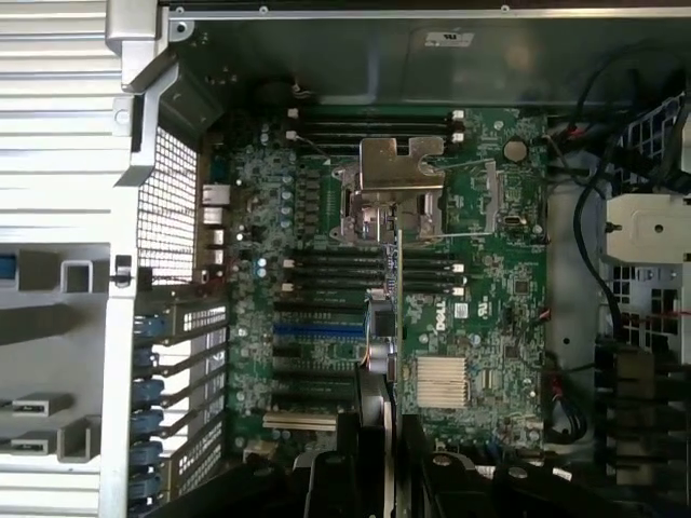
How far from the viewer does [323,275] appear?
0.385 m

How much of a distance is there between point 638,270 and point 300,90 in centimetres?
31.5

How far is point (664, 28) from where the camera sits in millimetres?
256

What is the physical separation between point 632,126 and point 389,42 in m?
0.235

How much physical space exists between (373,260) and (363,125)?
0.124 meters

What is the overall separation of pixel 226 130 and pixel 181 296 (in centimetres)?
17.2

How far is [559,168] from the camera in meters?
0.380

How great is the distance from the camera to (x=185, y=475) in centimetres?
30.1

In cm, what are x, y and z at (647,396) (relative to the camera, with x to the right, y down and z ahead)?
(21.4, 9.4, 29.6)

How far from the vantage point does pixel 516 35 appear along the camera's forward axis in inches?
10.71

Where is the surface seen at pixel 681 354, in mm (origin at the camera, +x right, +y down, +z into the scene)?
(224, 60, 279)

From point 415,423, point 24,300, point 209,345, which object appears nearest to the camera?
point 415,423

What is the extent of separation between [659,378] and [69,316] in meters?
0.503

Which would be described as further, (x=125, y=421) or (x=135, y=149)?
(x=135, y=149)

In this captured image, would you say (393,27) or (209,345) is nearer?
(393,27)

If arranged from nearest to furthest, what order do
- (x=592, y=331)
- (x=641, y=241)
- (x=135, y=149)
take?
(x=135, y=149) → (x=641, y=241) → (x=592, y=331)

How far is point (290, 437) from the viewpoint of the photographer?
37.9cm

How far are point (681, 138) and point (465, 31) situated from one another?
0.162 metres

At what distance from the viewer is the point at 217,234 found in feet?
1.234

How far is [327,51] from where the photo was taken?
11.94 inches

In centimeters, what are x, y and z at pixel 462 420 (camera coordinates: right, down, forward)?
(10.5, 13.8, 37.5)

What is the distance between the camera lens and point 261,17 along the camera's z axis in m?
0.255

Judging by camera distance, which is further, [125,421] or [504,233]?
[504,233]
